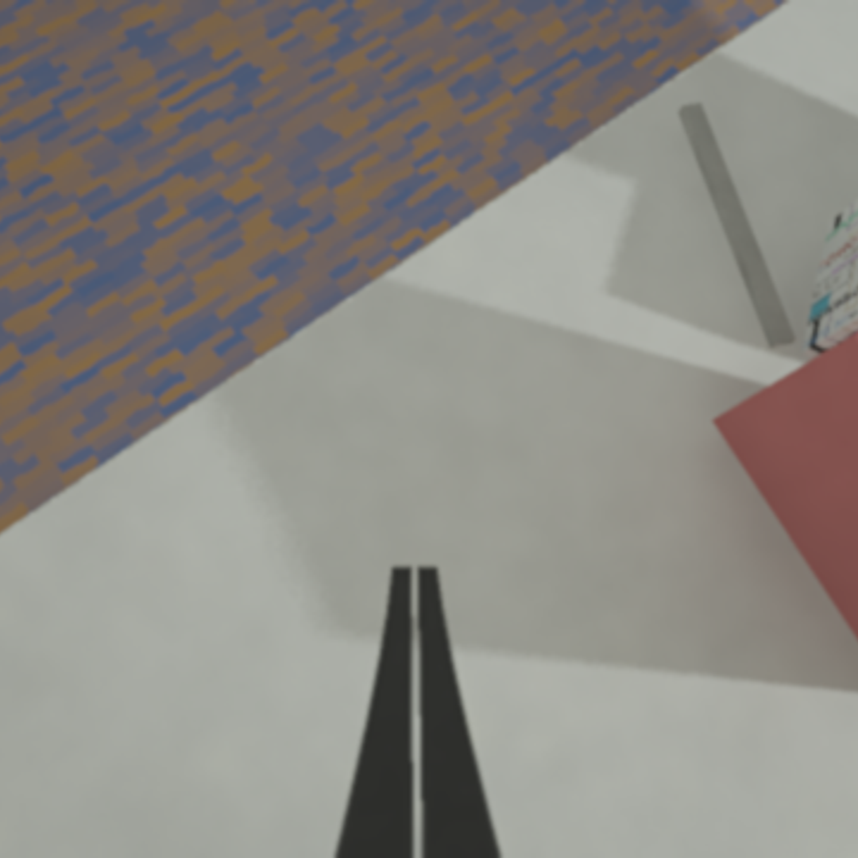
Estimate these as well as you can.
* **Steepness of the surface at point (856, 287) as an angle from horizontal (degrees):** 90°
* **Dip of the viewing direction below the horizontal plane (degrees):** 71°
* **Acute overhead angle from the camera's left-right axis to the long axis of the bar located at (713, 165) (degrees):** 76°
